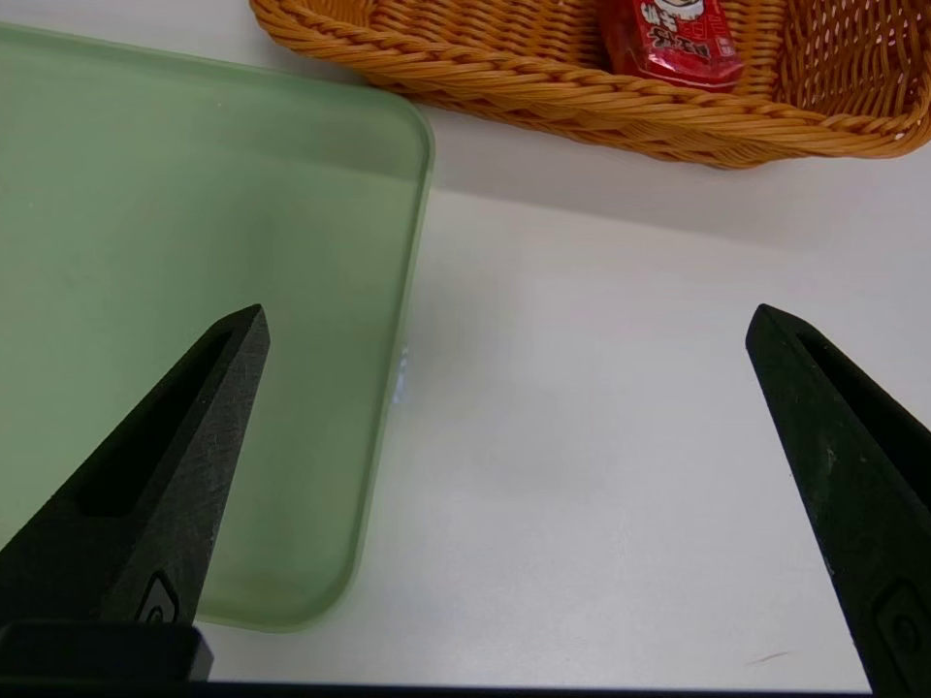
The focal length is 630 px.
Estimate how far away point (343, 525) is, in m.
0.294
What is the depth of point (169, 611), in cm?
7.7
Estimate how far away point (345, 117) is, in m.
0.335
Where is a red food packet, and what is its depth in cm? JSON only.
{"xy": [678, 40], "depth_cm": 28.2}
